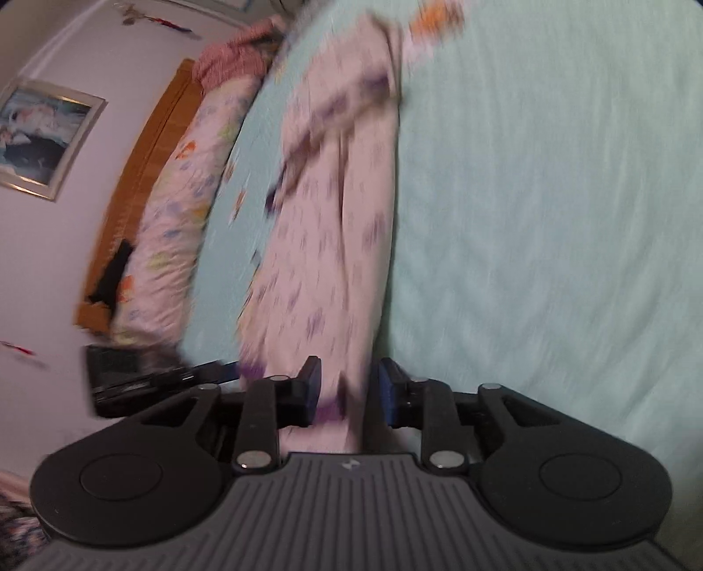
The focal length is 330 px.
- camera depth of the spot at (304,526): 43 millimetres
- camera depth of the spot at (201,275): 839 millimetres
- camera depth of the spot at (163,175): 1069 millimetres
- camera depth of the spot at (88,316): 1130 millimetres
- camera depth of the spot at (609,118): 92 millimetres
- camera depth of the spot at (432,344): 149 millimetres
